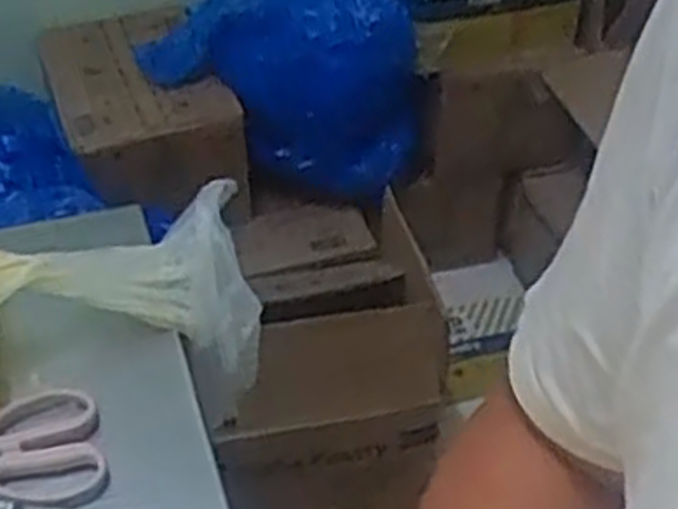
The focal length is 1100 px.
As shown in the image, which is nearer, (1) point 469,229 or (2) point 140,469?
(2) point 140,469

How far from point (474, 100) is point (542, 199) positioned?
23.7 centimetres

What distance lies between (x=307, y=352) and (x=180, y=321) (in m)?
0.62

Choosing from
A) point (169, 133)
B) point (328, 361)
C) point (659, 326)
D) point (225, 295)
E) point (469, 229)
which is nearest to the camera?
point (659, 326)

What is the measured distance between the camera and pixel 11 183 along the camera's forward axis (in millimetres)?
1535

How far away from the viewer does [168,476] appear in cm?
63.5

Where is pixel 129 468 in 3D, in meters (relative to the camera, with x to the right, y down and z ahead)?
(-0.122, 0.124, 0.640)

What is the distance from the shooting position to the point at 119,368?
70.3cm

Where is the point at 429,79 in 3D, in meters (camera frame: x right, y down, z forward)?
(0.139, -0.270, 1.695)

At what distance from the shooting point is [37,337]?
27.51 inches

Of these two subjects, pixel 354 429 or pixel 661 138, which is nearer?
pixel 661 138

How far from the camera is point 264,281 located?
1598mm

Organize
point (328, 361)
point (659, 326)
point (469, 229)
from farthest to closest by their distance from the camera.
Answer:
point (469, 229), point (328, 361), point (659, 326)

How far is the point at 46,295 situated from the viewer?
27.18 inches

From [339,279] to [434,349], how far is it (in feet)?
0.60

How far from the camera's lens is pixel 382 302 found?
1.43 m

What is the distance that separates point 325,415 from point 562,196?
0.68 m

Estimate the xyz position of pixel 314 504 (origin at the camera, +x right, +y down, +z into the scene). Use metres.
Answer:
(-0.034, 0.343, 1.515)

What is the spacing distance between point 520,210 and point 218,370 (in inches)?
53.89

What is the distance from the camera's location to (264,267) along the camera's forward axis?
165.3 cm

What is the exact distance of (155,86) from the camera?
162.4 cm

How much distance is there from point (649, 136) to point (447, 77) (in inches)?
53.40

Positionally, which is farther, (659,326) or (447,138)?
(447,138)
